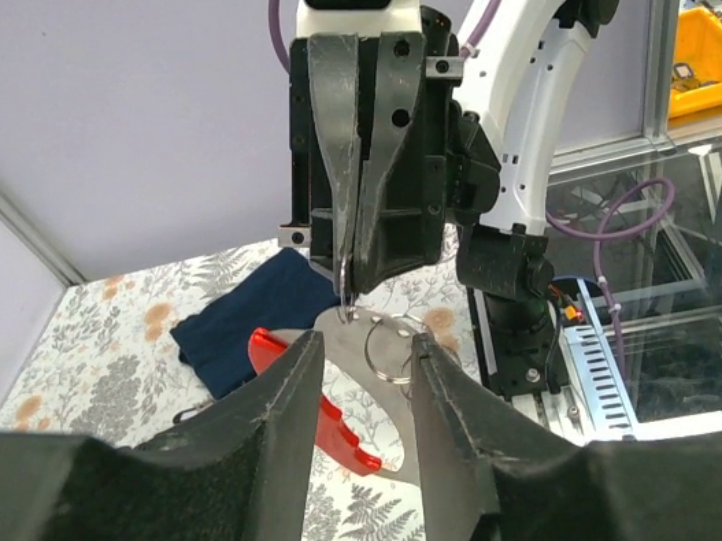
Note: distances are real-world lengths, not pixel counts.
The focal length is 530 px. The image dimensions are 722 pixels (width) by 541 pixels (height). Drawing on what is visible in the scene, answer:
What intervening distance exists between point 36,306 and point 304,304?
0.53 m

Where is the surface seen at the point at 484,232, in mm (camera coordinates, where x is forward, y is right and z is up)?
(519, 121, 37)

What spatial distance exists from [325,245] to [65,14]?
669 mm

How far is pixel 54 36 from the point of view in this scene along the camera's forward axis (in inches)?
28.20

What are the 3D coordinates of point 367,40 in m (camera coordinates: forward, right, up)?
(0.225, 0.003, 0.097)

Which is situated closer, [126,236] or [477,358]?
[477,358]

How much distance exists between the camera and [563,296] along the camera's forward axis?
624mm

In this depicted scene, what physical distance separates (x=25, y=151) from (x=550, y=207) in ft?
2.64

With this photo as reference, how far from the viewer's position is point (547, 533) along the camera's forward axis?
0.04 m

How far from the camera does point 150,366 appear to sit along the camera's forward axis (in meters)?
0.76

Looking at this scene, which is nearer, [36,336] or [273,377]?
[273,377]

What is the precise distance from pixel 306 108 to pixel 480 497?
0.21m

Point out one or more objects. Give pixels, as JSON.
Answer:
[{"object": "ring", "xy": [391, 347]}]

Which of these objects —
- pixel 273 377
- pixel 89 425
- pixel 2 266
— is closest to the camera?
pixel 273 377

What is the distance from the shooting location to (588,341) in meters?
0.57

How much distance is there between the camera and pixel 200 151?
83.1 centimetres

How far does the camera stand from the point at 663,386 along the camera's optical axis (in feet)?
1.66

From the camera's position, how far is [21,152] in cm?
83.8
